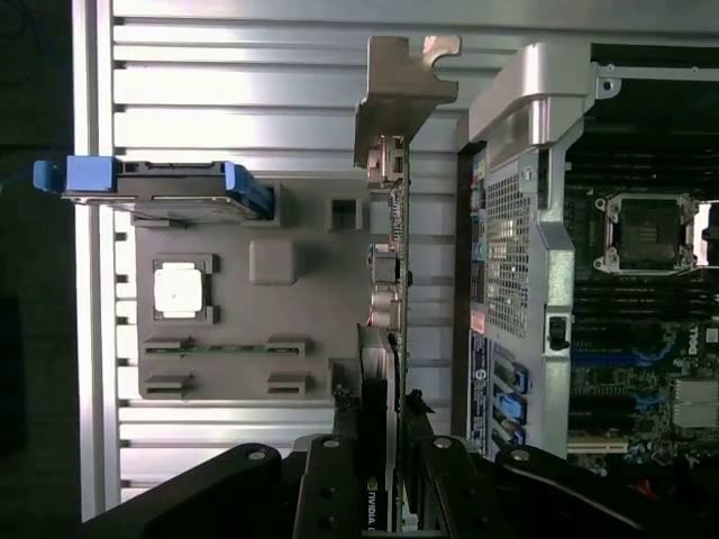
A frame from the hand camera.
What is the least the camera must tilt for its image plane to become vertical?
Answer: around 89°
